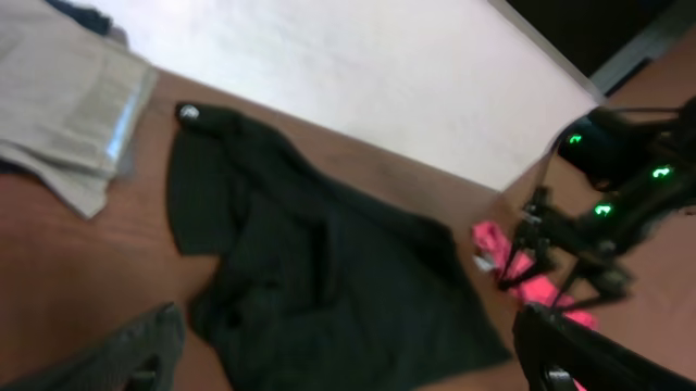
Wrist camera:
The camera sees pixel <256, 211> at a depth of 43.5cm.
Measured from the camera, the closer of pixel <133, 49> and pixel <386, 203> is pixel <133, 49>.
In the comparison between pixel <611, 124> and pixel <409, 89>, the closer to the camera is pixel <611, 124>.
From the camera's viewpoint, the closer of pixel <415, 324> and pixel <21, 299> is pixel <21, 299>.
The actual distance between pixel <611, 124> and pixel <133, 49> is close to 62.6cm.
